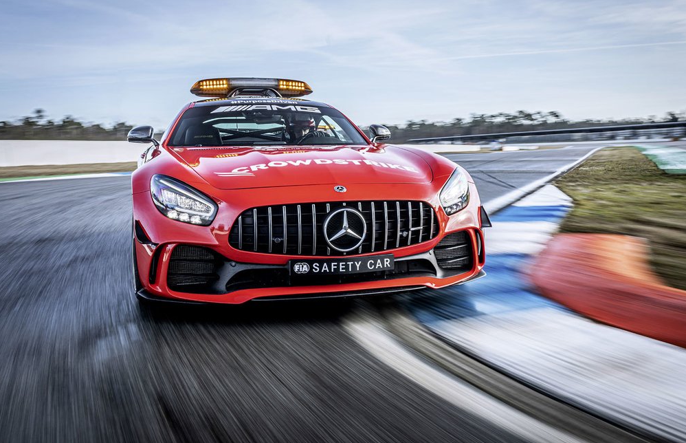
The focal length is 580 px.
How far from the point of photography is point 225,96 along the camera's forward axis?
6.39m

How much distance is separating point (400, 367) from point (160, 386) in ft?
3.00

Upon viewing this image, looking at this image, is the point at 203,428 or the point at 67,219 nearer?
the point at 203,428

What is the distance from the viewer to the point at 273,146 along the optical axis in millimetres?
4014

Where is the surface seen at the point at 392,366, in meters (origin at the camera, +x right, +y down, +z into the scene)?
(0.20, 0.58, 2.30)

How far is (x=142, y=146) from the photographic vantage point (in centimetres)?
2298

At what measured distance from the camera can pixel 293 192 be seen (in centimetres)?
285

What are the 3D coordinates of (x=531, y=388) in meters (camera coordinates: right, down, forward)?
(0.68, 0.60, 2.09)

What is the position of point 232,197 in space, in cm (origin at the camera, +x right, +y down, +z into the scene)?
(-54, -12, 282)

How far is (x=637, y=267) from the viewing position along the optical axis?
374 cm

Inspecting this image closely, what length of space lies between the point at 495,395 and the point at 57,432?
4.73 ft

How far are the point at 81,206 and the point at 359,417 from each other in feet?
24.2

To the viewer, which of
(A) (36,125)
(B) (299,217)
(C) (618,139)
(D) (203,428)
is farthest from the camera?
(C) (618,139)

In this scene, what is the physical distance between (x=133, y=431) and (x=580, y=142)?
138 ft

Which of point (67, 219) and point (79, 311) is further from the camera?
point (67, 219)

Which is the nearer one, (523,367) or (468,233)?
(523,367)

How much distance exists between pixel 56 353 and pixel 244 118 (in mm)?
2572

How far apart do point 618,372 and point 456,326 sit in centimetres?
76

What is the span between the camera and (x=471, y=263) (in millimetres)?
3207

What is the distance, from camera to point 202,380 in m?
2.20

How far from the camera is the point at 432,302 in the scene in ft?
10.4

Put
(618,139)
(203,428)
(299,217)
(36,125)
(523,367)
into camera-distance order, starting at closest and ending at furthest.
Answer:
1. (203,428)
2. (523,367)
3. (299,217)
4. (36,125)
5. (618,139)

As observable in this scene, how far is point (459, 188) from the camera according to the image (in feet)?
10.9
